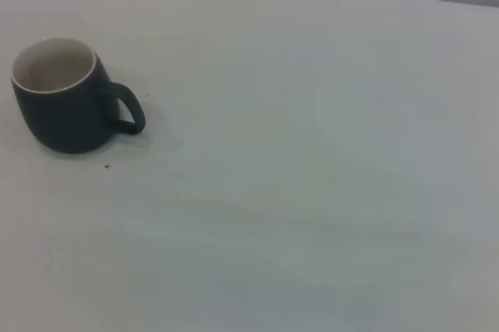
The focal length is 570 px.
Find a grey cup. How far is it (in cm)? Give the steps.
Pixel: (65, 104)
Endpoints: (22, 112), (109, 79)
Apparent size = sqrt((109 - 22)^2 + (112 - 79)^2) = 93 px
Actual size ≈ 8.7 cm
Distance from the camera = focal length * actual size / apparent size = 570 * 8.7 / 93 = 53.3 cm
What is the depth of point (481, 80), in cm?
63.3
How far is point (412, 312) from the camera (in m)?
0.492
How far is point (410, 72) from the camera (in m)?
0.640
